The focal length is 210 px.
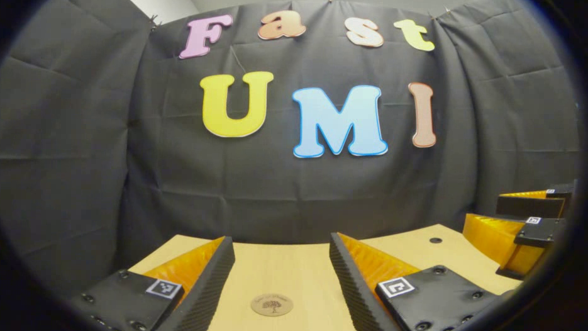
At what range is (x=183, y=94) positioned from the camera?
854mm

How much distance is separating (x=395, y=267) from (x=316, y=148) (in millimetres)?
786

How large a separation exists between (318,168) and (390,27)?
3.460ft

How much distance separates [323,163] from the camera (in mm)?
877

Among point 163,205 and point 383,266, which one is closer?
point 383,266

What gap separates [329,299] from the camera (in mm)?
412

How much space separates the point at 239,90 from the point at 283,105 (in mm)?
232

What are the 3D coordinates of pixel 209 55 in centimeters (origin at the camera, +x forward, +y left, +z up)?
(85.0, 44.8, 66.0)

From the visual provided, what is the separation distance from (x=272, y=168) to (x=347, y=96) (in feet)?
1.666

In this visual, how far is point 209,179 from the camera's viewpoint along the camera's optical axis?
0.871 m

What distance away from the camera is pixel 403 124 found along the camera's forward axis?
2.791ft

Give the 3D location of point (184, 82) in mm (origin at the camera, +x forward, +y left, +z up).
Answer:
(852, 567, 480)

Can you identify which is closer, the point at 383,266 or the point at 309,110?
the point at 383,266

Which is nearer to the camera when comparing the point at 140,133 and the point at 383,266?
the point at 383,266

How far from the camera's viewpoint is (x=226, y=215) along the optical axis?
0.882m

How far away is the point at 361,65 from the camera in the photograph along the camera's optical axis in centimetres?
83.7

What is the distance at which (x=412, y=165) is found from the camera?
869 mm

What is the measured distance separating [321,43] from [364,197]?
2.921 feet

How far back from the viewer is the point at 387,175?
872mm

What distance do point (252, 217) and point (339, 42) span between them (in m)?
1.074

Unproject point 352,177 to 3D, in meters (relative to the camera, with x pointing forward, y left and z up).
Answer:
(0.879, -0.263, -0.062)
